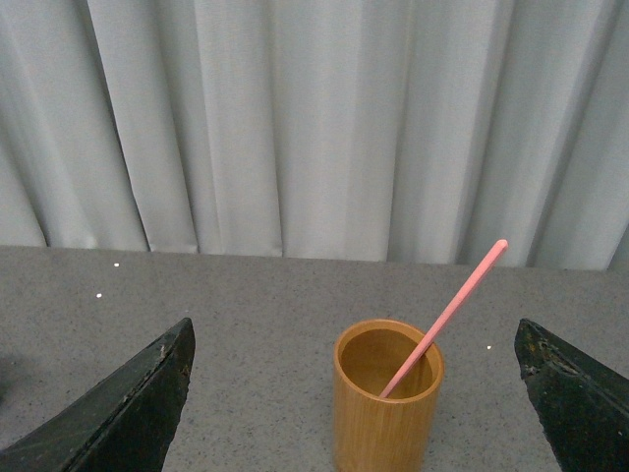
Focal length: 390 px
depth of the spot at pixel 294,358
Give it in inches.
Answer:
approximately 18.0 inches
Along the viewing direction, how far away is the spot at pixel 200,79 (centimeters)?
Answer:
approximately 50.8 centimeters
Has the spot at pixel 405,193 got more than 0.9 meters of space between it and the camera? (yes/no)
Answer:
no
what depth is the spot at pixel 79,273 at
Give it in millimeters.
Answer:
approximately 595 millimeters
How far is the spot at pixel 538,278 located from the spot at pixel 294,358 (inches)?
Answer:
approximately 15.6 inches
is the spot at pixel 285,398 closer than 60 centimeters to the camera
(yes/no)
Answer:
yes
